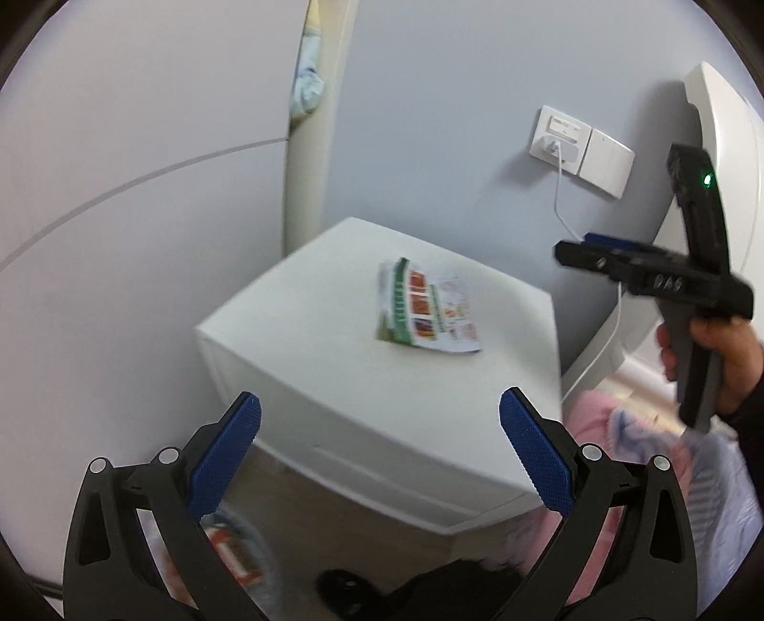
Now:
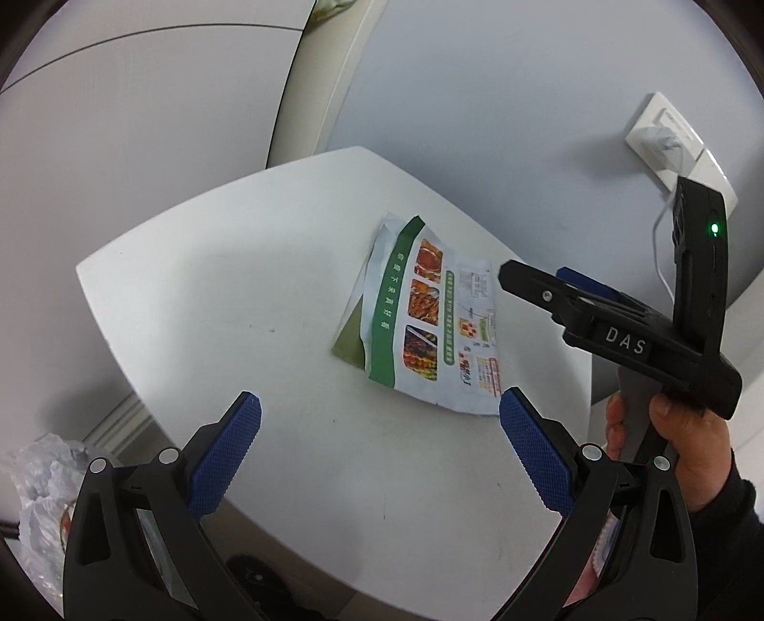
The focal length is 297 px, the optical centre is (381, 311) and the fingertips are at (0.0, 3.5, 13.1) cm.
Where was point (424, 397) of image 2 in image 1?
[433, 347]
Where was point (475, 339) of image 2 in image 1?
[456, 317]
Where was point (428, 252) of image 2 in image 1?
[415, 277]
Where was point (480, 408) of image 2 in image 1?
[466, 348]
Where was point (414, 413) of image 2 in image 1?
[429, 357]
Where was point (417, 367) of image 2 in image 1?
[424, 335]
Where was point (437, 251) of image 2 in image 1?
[420, 275]
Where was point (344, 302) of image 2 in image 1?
[374, 314]
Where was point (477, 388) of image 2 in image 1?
[462, 339]
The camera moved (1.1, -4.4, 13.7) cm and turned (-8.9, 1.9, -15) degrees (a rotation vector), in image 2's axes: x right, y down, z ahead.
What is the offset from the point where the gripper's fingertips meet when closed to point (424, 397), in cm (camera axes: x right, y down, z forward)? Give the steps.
In image 1: (433, 347)
Lens distortion: small
Corrected for the turn = (433, 347) rotated by (8.9, -1.9, 15) degrees = (418, 312)
Disparity in y = 312 - 397 = -85 px
Pixels from centre = 312 - 311 = 1 px
Depth = (focal length * move down - pixels from centre * move ahead) / disparity = (297 * (-4.4) - 1 * 13.7) / (-85) = (-1306.8 - 13.7) / (-85) = -1320.5 / (-85) = 15.5 cm
Right of the camera ≈ 2.3 cm
Down from the camera ≈ 4.7 cm
Offset = (right, down, depth) - fingertips = (2.3, 4.7, 15.5) - (0.0, 3.5, 13.1) = (2.3, 1.2, 2.4) cm
Between the fingers? no
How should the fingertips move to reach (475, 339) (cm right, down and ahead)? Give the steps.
In image 1: (456, 317)
Lens distortion: small
Corrected for the turn = (456, 317) rotated by (8.9, -1.9, 15) degrees = (448, 289)
Disparity in y = 289 - 339 = -50 px
Pixels from centre = 289 - 311 = -22 px
Depth = (focal length * move down - pixels from centre * move ahead) / disparity = (297 * (-4.4) - (-22) * 13.7) / (-50) = (-1306.8 - (-301.4)) / (-50) = -1005.4 / (-50) = 20.1 cm
Right of the camera ≈ 6.7 cm
Down from the camera ≈ 2.0 cm
Offset = (right, down, depth) - fingertips = (6.7, 2.0, 20.1) - (0.0, 3.5, 13.1) = (6.7, -1.5, 7.0) cm
Between the fingers? no
